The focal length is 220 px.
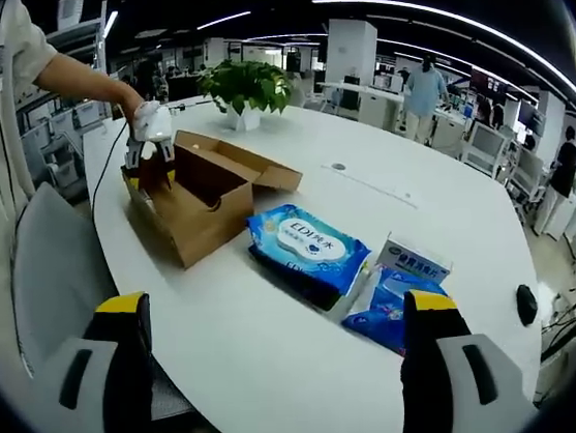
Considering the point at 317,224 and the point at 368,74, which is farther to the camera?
the point at 368,74

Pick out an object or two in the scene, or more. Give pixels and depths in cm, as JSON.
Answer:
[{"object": "potted plant", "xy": [246, 84], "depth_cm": 66.4}, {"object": "small carton", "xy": [414, 263], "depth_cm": 28.0}, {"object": "white table", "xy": [254, 328], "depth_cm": 24.8}]

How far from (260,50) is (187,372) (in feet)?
22.60

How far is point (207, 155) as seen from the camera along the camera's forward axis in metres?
0.49

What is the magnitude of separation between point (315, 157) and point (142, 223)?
1.654 feet

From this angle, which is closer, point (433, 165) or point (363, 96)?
point (433, 165)

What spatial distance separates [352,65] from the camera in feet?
14.24

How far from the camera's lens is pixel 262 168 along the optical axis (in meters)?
0.52

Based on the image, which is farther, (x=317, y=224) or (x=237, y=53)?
(x=237, y=53)

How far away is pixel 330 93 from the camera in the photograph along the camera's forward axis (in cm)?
422.8

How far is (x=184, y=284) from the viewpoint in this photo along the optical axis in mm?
287

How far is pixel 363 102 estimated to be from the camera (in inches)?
109.05

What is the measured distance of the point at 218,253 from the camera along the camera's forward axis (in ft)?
1.11

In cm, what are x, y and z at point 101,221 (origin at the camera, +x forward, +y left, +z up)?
(36.1, 41.9, -2.1)

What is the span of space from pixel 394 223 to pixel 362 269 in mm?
155

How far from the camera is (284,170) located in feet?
1.29

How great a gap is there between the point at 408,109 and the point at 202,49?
6069 millimetres

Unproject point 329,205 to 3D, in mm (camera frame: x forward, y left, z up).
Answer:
(456, -87, 22)
